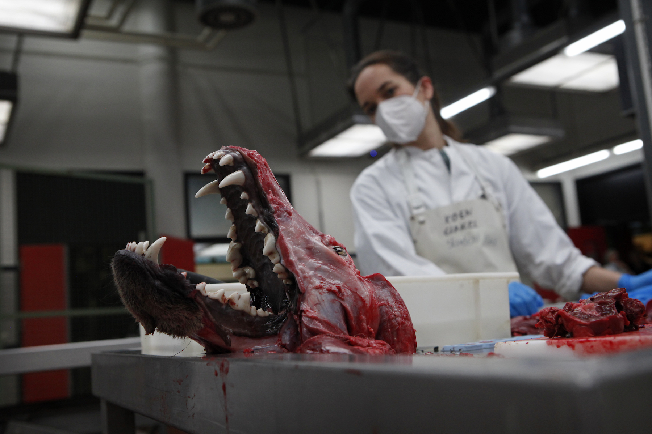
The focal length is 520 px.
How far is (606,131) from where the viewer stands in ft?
30.2

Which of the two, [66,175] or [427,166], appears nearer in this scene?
[427,166]

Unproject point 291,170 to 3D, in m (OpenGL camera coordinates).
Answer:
(-0.53, 0.72, -8.02)

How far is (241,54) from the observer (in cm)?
800

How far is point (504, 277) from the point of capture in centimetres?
102

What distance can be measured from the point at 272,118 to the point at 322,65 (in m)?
1.23

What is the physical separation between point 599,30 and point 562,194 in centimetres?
753

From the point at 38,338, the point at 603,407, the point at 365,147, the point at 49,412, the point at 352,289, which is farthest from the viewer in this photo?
the point at 365,147

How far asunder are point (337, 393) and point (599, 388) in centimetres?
18

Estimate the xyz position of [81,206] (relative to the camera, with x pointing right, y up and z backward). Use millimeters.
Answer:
(-2185, 96, -4648)

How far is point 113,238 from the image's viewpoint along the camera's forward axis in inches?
188

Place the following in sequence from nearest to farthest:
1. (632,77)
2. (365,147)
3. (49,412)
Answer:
(632,77) < (49,412) < (365,147)

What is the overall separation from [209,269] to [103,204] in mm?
1246

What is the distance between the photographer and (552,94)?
314 inches

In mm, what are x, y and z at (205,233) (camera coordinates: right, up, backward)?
(-1678, -235, -7238)

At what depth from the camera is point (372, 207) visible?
6.71ft

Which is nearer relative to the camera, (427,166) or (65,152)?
(427,166)

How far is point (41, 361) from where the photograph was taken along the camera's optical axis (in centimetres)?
177

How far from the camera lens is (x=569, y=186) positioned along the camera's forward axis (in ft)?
35.0

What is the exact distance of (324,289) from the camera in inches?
24.7

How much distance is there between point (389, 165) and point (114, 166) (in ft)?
19.3

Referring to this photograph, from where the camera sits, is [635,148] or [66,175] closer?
[66,175]

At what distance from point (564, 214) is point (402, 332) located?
10.9 metres
